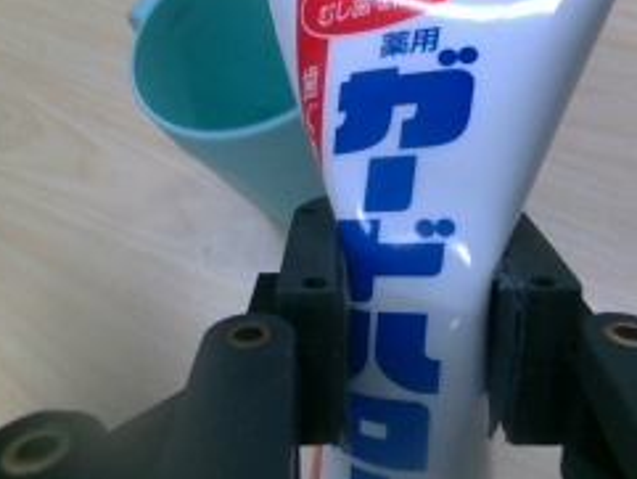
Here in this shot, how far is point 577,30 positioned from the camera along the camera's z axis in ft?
0.211

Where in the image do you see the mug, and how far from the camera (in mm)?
[218,91], 245 mm

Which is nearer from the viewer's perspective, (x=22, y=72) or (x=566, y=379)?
(x=566, y=379)

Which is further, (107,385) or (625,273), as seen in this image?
(107,385)

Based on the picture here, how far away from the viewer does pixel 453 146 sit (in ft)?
0.218

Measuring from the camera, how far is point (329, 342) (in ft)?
0.224

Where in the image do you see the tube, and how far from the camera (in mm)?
(429, 181), 68 mm

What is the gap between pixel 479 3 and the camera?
65 millimetres

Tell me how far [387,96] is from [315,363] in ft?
0.109

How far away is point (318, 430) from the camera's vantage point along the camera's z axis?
0.244 feet

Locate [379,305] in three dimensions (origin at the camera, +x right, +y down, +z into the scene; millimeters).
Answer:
(8, 9, 75)

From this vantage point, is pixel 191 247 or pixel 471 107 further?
pixel 191 247

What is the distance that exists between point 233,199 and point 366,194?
0.222m

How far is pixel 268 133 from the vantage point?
17.1cm

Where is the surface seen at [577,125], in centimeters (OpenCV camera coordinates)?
(11.7, -5.1, 25.0)

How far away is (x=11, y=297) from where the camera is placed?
30.3cm

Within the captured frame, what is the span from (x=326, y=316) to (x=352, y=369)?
1.4 cm

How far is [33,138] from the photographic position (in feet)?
1.139
